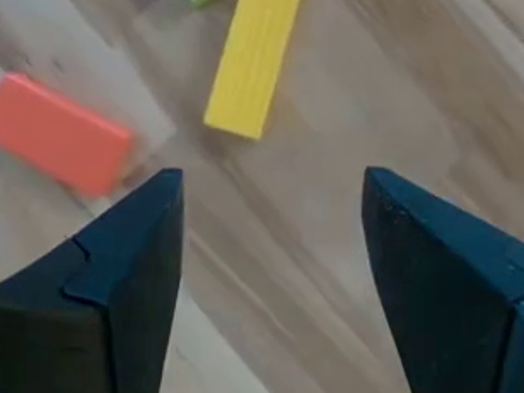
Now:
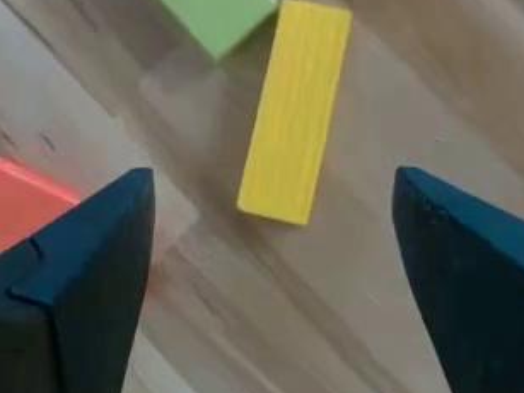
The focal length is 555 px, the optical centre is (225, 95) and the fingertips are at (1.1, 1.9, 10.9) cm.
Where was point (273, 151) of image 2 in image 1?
[236, 80]
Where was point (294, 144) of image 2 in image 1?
[251, 73]
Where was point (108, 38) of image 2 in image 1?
out of view
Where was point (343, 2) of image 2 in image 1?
out of view
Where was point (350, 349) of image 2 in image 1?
[291, 242]
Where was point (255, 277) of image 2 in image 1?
[220, 182]
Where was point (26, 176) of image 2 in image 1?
[40, 91]
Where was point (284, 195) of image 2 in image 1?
[242, 115]
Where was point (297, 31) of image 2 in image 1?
out of view
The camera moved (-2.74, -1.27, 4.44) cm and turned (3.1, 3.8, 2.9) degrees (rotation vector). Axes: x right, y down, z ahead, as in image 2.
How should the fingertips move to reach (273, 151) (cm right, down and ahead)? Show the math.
In image 1: (236, 80)
Lens distortion: small
Without the rotation = (236, 80) rotated by (-3.1, -3.8, -2.9) degrees = (199, 110)
Disparity in x = 199 − 273 = -74 px
Pixels from centre = 199 − 225 = -26 px
Depth = (focal length × move right − pixels from centre × move ahead) / disparity = (555 × (-2.74) − (-26) × 4.44) / (-74) = (-1520.7 − (-115.44)) / (-74) = -1405.26 / (-74) = 19.0 cm
Right of the camera = (x − centre x) × depth / focal length = (273 − 225) × 19.0 / 555 = 1.6 cm
Down from the camera = (y − centre y) × depth / focal length = (151 − 95) × 19.0 / 555 = 1.9 cm
Offset = (right, down, depth) − fingertips = (1.6, 1.9, 19.0) − (1.1, 1.9, 10.9) = (0.5, 0.0, 8.1) cm
Is that point where the fingertips would close? no
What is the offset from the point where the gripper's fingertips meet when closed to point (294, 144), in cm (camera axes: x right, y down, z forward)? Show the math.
In image 1: (251, 73)
Lens distortion: small
Without the rotation = (251, 73) rotated by (-3.1, -3.8, -2.9) degrees = (214, 103)
Disparity in x = 214 − 294 = -80 px
Pixels from centre = 214 − 225 = -11 px
Depth = (focal length × move right − pixels from centre × move ahead) / disparity = (555 × (-2.74) − (-11) × 4.44) / (-80) = (-1520.7 − (-48.84)) / (-80) = -1471.86 / (-80) = 18.4 cm
Right of the camera = (x − centre x) × depth / focal length = (294 − 225) × 18.4 / 555 = 2.3 cm
Down from the camera = (y − centre y) × depth / focal length = (144 − 95) × 18.4 / 555 = 1.6 cm
Offset = (right, down, depth) − fingertips = (2.3, 1.6, 18.4) − (1.1, 1.9, 10.9) = (1.2, -0.3, 7.5) cm
Is that point where the fingertips would close? no
